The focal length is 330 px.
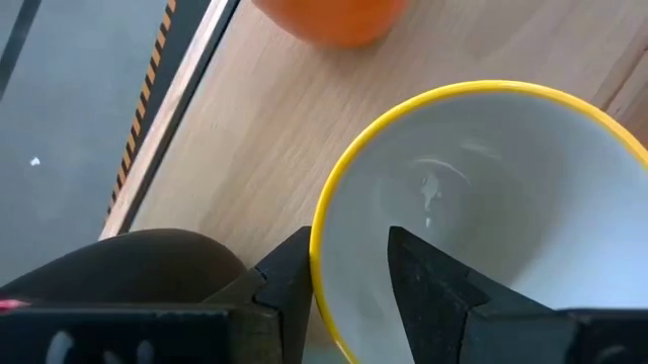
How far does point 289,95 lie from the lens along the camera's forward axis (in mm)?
186

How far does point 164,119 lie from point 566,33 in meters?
0.225

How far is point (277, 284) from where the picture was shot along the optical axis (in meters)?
0.066

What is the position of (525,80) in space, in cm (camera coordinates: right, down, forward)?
(10.2, -5.4, 16.7)

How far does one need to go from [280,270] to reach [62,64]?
22.69 inches

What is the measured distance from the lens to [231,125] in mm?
192

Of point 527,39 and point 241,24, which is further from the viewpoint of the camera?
point 241,24

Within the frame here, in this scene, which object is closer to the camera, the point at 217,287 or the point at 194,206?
the point at 217,287

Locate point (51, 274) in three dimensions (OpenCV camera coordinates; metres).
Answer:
(-0.094, 0.031, 0.111)

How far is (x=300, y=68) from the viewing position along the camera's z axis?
185 mm

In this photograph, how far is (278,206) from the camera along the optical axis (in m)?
0.190

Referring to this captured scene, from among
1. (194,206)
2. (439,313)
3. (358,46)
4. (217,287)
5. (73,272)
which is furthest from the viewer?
(194,206)

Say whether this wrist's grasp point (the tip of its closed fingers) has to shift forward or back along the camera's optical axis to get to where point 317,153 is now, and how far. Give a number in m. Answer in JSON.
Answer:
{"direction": "forward", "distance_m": 0.076}

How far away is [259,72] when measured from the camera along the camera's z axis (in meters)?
0.189

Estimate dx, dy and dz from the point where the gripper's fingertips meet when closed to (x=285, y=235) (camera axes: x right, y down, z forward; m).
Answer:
(-0.034, 0.010, 0.081)

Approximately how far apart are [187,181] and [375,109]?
4.66 inches

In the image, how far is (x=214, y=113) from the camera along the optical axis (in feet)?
0.635

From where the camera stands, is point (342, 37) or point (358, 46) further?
point (358, 46)

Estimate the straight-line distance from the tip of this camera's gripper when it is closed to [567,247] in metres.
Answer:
0.079

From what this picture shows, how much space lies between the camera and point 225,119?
19.3cm

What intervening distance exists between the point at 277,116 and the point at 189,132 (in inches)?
2.18

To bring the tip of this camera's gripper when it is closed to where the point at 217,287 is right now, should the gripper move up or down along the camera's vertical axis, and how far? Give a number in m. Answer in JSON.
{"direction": "down", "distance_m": 0.027}

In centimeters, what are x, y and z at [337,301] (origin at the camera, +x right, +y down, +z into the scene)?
(0.3, 3.5, 9.9)

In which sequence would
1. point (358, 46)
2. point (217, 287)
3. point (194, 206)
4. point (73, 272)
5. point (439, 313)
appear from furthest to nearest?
1. point (194, 206)
2. point (358, 46)
3. point (217, 287)
4. point (73, 272)
5. point (439, 313)

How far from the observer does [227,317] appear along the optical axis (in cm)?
3.5

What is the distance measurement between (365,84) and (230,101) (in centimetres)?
7.9
